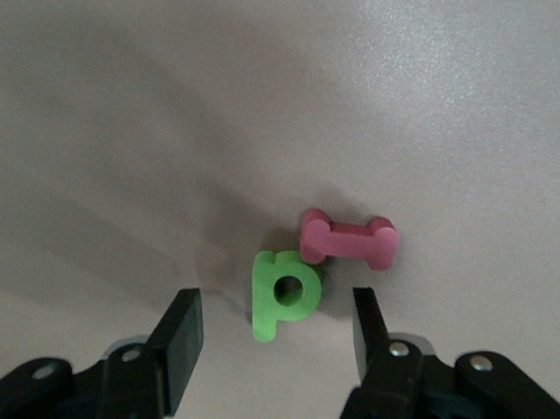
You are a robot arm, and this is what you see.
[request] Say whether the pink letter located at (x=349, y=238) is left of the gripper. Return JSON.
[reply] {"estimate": false}
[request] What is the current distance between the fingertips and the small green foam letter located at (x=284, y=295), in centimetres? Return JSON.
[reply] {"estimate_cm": 0.9}
